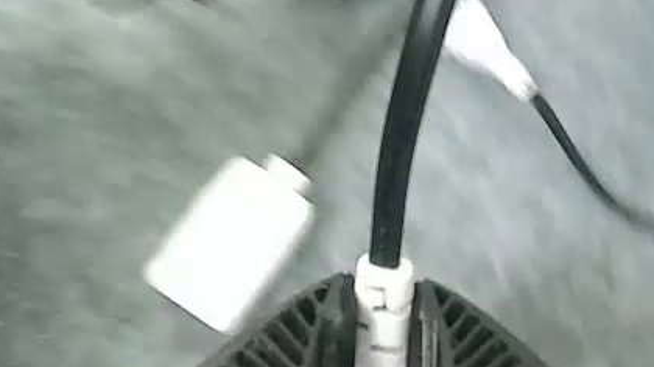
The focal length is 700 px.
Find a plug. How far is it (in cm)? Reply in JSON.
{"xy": [249, 218], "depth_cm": 22.9}
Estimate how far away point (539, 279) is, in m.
0.256
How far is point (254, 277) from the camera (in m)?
0.226
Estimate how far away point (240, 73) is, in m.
0.253
